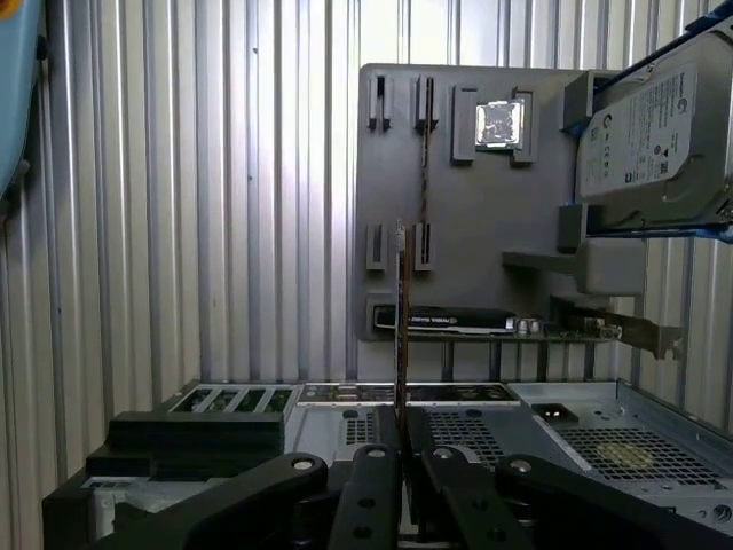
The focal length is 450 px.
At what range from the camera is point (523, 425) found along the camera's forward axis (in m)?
0.275

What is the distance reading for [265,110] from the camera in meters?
0.351

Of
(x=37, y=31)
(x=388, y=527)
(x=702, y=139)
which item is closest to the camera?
(x=388, y=527)

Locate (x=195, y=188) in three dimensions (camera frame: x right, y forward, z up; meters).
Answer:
(-0.135, 0.354, 0.072)

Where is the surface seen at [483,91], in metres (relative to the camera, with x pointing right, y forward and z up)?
(0.089, 0.345, 0.145)

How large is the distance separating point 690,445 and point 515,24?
12.67 inches

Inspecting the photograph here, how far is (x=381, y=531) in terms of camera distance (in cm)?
7.9

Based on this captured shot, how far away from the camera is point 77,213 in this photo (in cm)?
35.4

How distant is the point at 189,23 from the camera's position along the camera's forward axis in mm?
346

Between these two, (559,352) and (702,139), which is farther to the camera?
(559,352)

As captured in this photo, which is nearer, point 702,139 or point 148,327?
point 702,139

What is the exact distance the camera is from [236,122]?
1.153ft

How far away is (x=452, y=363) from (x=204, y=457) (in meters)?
0.212

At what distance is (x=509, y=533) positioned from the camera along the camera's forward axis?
0.077 m

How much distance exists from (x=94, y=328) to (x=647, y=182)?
40.8 centimetres

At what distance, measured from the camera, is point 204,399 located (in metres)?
0.330

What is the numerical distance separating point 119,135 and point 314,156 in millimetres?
153

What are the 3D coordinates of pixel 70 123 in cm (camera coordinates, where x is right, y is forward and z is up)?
(-23.2, 34.9, 12.2)

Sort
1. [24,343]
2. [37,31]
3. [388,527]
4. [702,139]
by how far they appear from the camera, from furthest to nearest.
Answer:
[24,343] → [37,31] → [702,139] → [388,527]

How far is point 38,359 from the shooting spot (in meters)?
0.361

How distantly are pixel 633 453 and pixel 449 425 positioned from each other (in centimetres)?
11.1

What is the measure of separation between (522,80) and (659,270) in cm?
19.0

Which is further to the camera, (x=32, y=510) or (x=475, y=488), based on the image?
(x=32, y=510)
